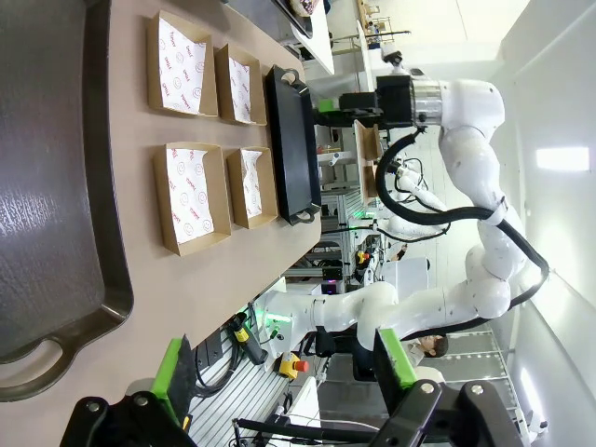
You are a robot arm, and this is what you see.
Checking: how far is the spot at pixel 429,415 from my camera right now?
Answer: Close to 0.079 m.
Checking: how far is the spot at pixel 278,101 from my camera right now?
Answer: Close to 0.825 m.
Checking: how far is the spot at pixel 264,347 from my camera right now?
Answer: Close to 0.941 m.
